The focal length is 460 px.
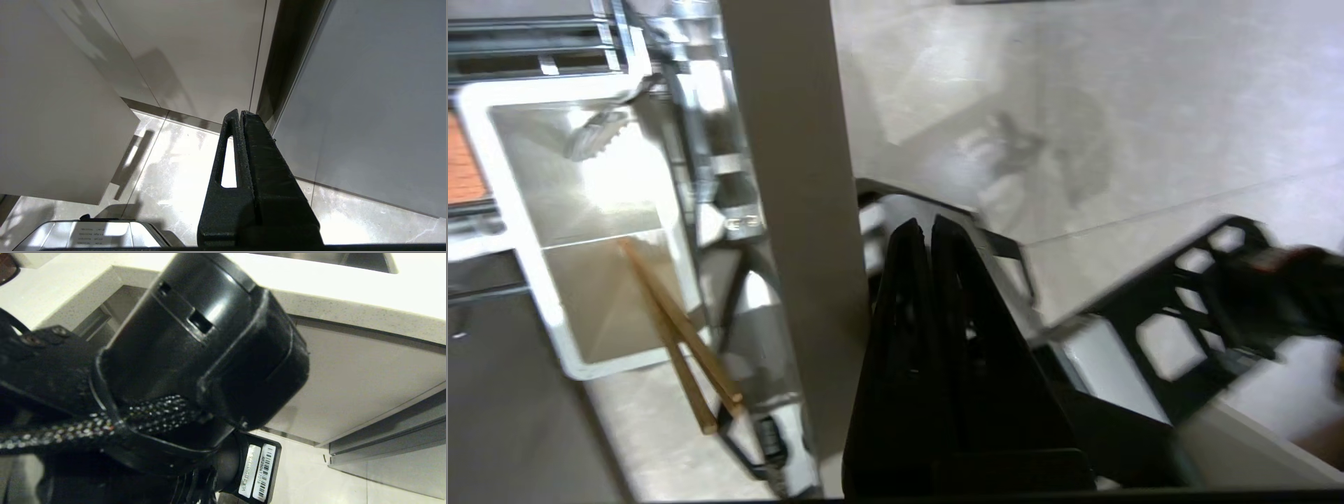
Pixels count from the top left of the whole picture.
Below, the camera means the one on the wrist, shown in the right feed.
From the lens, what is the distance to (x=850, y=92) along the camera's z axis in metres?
0.858

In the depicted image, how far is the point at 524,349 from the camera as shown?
0.576 m

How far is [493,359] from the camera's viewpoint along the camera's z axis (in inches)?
20.54

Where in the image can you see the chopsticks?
(679, 335)

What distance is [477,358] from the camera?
19.61 inches

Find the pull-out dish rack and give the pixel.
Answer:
(708, 160)

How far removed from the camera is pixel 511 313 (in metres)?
0.560
